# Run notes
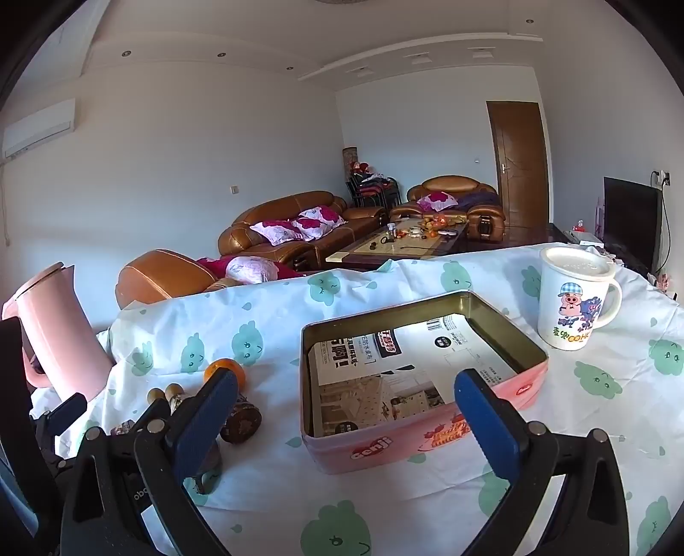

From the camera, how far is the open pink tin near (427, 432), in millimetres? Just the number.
155

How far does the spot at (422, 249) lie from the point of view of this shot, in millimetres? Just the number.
1647

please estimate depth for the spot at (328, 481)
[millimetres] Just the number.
157

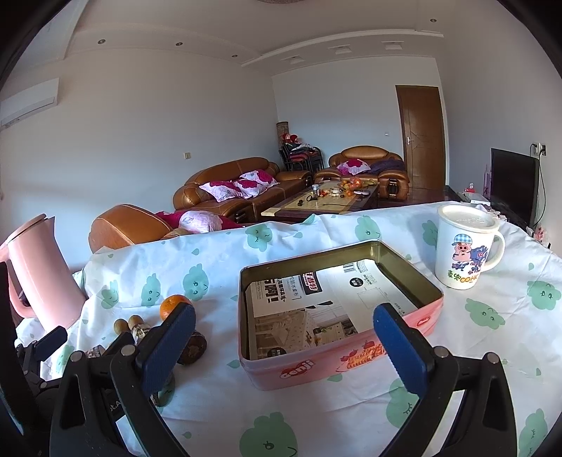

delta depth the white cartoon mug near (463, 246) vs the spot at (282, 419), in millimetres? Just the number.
64

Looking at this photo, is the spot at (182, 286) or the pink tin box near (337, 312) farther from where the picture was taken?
spot at (182, 286)

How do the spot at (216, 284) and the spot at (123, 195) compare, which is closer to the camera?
spot at (216, 284)

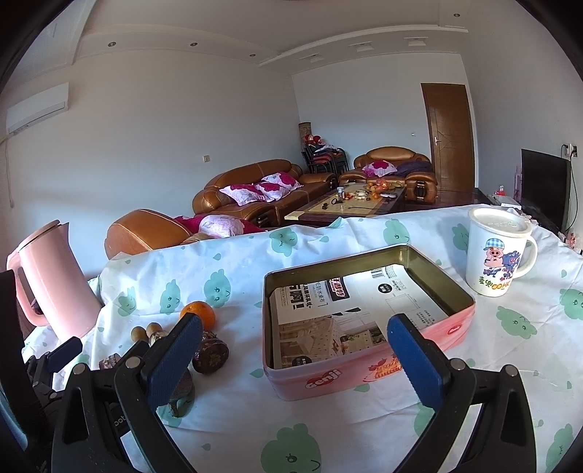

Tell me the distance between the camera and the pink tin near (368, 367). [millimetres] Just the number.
153

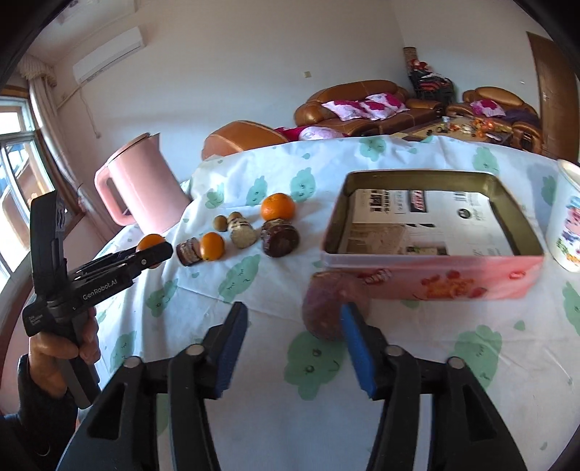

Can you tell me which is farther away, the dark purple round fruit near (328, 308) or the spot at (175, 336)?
spot at (175, 336)

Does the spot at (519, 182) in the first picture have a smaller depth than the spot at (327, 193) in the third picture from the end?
No.

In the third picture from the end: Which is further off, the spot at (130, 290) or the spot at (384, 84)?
spot at (384, 84)

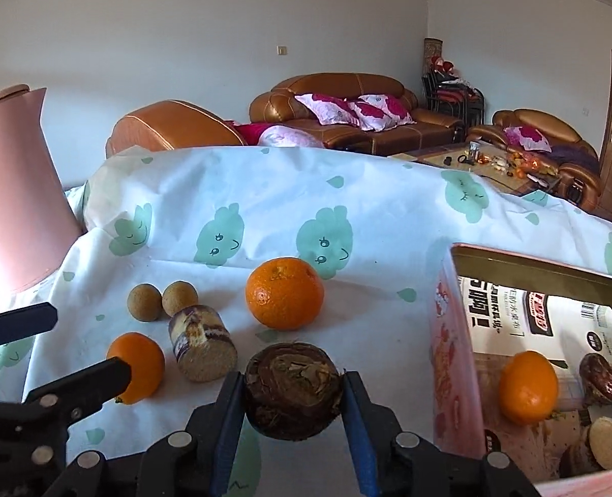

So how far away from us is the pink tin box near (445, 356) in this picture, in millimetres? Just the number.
142

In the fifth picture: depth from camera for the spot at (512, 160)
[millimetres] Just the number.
1644

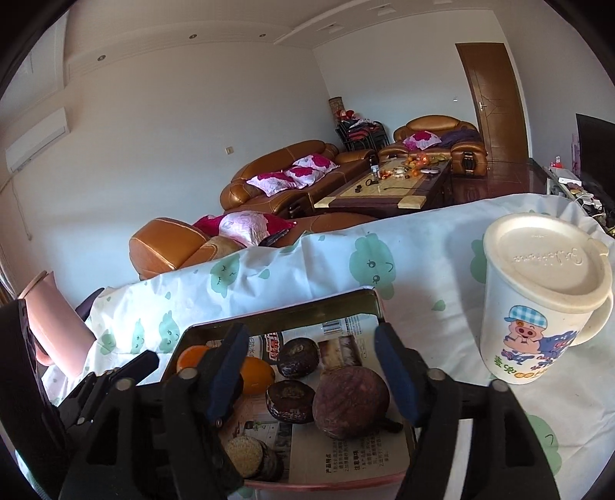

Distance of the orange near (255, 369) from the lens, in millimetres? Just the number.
176

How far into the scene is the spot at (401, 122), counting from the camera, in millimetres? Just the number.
3309

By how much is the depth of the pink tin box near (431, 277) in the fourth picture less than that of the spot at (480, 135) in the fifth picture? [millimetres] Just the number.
2721

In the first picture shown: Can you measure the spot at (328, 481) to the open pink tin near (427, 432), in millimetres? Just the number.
81

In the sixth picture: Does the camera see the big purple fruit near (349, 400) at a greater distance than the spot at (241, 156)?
No.

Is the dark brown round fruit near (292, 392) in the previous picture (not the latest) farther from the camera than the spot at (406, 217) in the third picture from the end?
No.

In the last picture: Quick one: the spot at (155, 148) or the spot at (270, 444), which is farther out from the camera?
spot at (155, 148)

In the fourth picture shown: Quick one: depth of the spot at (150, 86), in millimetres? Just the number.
1449

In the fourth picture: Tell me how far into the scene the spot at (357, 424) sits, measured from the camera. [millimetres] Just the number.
105

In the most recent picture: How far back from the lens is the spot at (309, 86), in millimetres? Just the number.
3309

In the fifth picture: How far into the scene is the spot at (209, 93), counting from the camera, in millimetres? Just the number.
2184

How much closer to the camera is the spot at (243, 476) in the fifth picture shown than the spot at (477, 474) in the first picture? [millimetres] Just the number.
25

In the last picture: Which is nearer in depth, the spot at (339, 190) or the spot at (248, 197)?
spot at (339, 190)

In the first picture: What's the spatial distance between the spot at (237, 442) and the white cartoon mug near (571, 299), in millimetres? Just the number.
343

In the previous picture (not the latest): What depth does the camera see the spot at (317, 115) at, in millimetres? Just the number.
2216

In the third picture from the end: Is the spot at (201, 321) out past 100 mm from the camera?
Yes.

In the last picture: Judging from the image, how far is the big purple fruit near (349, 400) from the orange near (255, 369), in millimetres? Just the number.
92

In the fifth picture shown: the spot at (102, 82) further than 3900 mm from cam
No.

